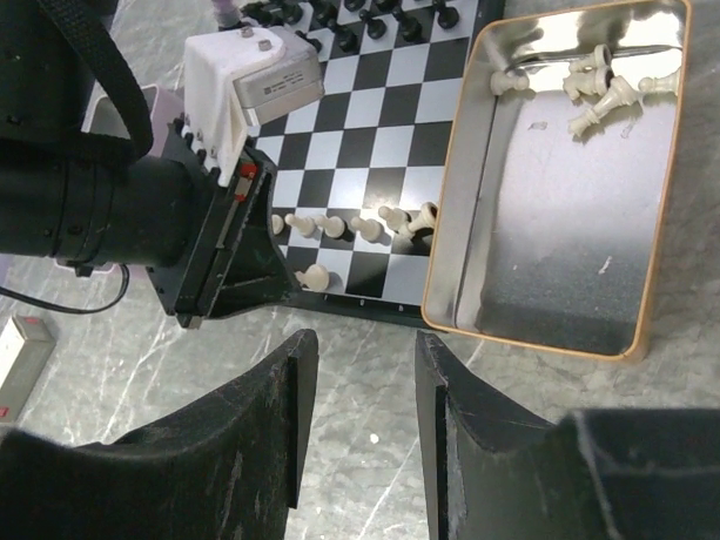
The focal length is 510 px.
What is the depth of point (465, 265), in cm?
33.6
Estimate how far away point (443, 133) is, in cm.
35.2
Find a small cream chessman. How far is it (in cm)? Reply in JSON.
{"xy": [623, 96], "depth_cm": 29.2}
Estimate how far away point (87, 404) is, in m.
0.531
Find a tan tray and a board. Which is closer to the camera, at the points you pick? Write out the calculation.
Tan tray: at (553, 196), depth ≈ 31.7 cm
Board: at (356, 147), depth ≈ 38.9 cm
Compare the depths: 31.7 < 38.9
Closer to the camera: tan tray
